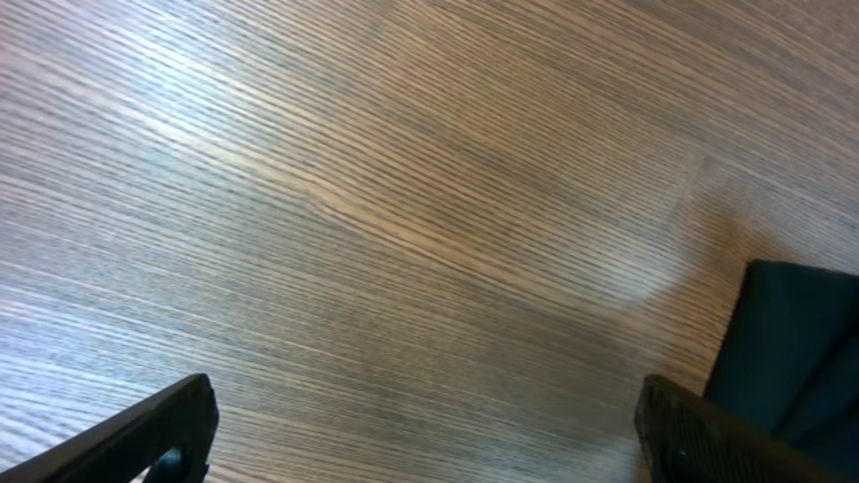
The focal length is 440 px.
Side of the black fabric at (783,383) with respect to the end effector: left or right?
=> Right, judging by the image.
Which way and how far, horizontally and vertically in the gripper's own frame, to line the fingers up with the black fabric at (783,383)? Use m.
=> It's 0.189 m right and 0.097 m down.
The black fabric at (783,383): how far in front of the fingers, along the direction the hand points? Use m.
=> 0.104 m from the fingertips.
